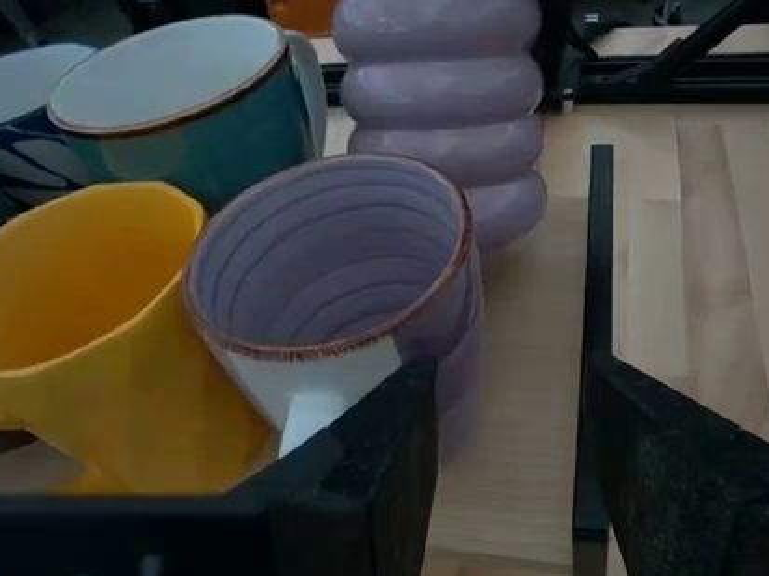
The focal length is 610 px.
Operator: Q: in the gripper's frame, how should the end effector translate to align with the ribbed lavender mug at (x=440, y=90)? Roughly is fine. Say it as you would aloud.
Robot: Left: two centimetres, then up: five centimetres.
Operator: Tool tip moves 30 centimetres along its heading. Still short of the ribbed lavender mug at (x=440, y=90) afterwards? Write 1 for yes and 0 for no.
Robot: 0
